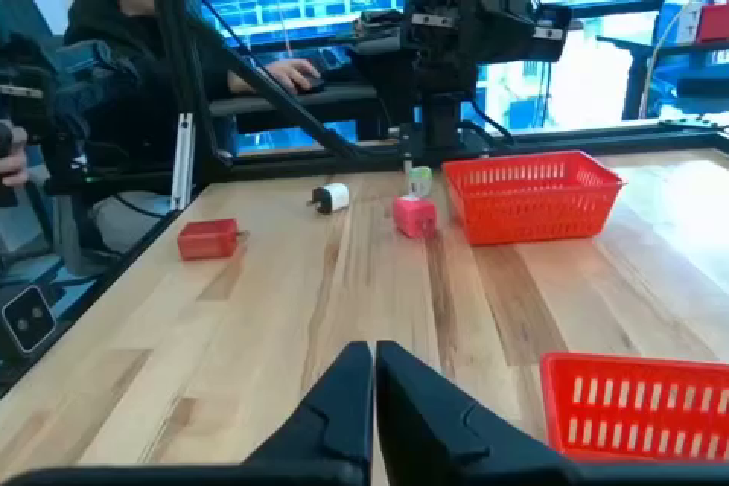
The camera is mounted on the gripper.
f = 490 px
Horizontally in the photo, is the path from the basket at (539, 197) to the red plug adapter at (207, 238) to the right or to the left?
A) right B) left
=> B)
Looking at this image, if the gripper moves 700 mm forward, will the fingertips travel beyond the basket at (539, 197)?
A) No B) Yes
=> B)
